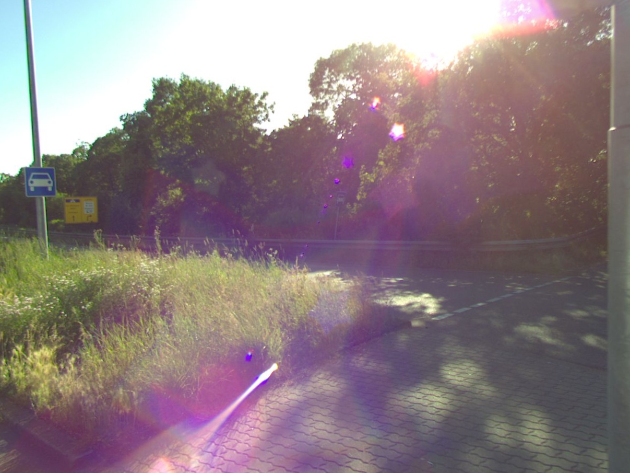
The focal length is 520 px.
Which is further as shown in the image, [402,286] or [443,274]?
[443,274]

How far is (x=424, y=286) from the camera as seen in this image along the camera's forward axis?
11214mm

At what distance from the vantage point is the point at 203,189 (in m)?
30.8

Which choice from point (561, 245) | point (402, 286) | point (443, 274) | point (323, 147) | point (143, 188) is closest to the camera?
point (402, 286)

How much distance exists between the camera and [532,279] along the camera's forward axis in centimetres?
1293

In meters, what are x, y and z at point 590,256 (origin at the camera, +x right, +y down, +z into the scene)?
(8.41, 0.60, 16.09)

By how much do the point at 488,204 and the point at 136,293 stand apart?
14267 mm

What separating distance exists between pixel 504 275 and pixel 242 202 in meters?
17.6

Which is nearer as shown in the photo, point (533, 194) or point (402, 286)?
point (402, 286)

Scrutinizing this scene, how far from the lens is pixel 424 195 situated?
65.4 feet

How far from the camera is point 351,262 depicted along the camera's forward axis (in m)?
19.1

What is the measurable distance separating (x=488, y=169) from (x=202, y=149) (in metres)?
16.8

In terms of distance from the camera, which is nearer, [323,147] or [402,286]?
[402,286]

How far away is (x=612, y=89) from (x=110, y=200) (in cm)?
4872

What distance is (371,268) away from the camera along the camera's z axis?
57.1 ft

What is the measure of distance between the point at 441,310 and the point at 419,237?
1035cm

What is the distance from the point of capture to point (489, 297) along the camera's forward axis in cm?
937

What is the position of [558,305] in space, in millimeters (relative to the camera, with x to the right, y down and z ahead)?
(3920, 1076, 8461)

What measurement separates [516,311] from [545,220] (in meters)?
11.2

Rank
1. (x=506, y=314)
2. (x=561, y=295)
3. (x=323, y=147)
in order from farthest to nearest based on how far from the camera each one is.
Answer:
1. (x=323, y=147)
2. (x=561, y=295)
3. (x=506, y=314)

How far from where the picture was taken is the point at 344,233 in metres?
20.2

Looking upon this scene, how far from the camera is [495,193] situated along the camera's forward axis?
57.7 feet

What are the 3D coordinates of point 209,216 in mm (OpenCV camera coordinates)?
(-6177, -1133, 30356)
